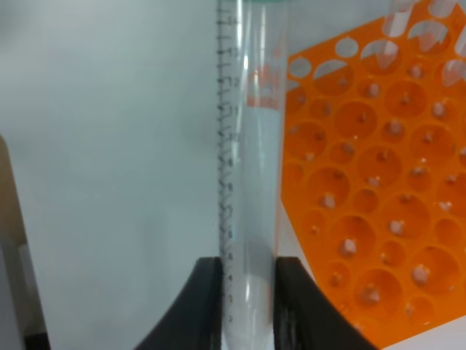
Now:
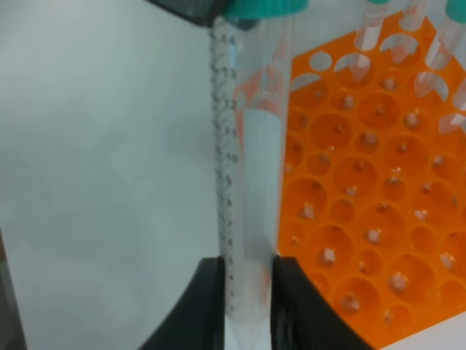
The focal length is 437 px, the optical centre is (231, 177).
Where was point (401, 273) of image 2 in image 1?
[424, 265]
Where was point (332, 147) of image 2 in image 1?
[356, 136]
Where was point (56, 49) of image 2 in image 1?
[77, 33]
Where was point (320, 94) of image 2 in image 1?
[344, 81]
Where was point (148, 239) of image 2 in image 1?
[167, 225]
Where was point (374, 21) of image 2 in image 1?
[403, 7]
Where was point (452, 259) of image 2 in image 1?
out of view
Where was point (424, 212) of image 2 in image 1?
[449, 204]
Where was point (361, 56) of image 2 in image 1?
[388, 43]
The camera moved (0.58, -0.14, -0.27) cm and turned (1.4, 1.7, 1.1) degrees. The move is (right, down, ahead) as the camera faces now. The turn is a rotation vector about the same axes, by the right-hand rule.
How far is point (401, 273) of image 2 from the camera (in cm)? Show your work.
In image 1: (424, 265)
Lens distortion: small
Corrected for the turn = (424, 265) rotated by (-1.4, -1.7, -1.1) degrees = (411, 271)
Shift in x = 411 - 401 = 10 px
Pixels from centre = 411 - 231 = 180 px
Depth = (focal length × move right - pixels from centre × move ahead) / shift = (437 × 0.58 - 180 × (-0.27)) / 10 = (253.46 - (-48.6)) / 10 = 302.06 / 10 = 30.2 cm
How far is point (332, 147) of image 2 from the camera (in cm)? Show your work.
In image 1: (356, 136)
Lens distortion: small
Corrected for the turn = (356, 136) rotated by (-1.4, -1.7, -1.1) degrees = (341, 145)
Shift in x = 341 - 332 = 9 px, too small to triangulate
Estimated depth ≈ 31.7 cm
